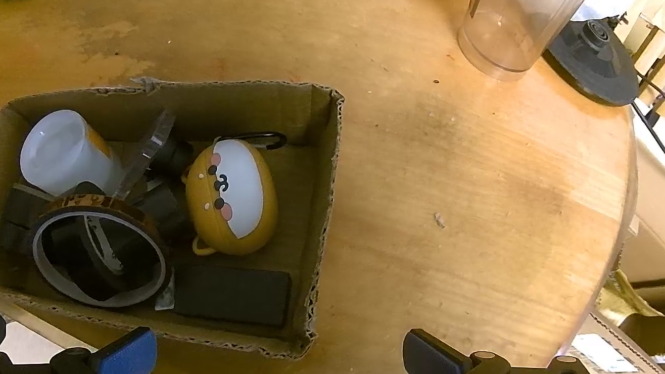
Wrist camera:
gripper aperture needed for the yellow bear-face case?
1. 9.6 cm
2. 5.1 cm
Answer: 2. 5.1 cm
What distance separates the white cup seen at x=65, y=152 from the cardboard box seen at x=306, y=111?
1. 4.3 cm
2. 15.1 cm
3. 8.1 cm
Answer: 2. 15.1 cm
